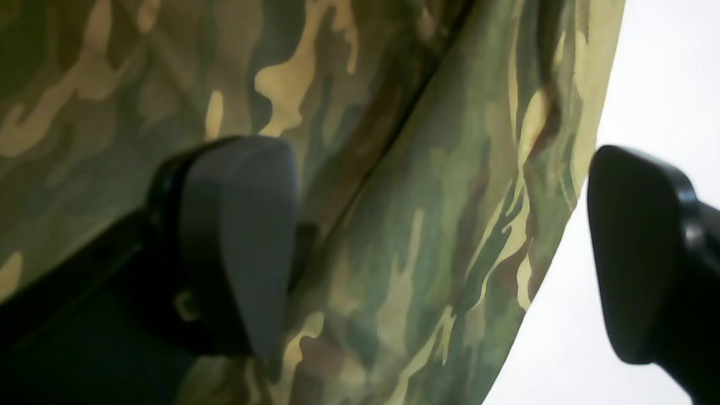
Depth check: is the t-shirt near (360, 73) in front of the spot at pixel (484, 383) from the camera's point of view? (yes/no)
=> Yes.
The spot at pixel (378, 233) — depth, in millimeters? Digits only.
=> 194
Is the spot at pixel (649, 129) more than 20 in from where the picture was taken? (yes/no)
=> No.
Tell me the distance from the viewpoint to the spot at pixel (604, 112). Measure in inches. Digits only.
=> 8.9
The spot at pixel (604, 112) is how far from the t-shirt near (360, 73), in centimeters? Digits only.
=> 11.7
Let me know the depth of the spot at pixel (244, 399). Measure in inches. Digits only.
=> 8.5
